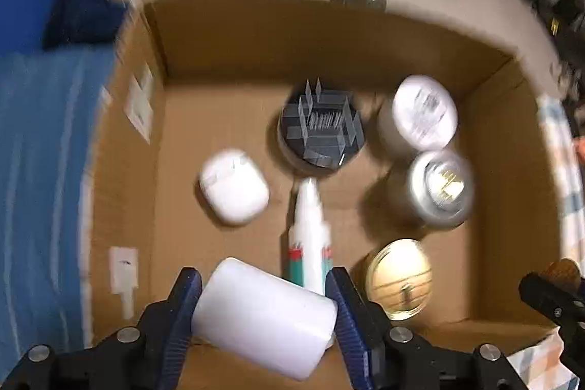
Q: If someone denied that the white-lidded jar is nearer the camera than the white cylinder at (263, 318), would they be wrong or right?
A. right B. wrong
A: A
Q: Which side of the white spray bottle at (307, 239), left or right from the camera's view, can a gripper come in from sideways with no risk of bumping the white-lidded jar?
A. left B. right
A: A
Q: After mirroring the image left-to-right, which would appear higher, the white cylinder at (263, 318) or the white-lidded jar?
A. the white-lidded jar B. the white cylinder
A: A
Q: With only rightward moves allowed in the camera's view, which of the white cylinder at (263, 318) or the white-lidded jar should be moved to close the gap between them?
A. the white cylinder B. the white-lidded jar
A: A
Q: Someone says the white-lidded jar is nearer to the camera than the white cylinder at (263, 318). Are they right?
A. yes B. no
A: B
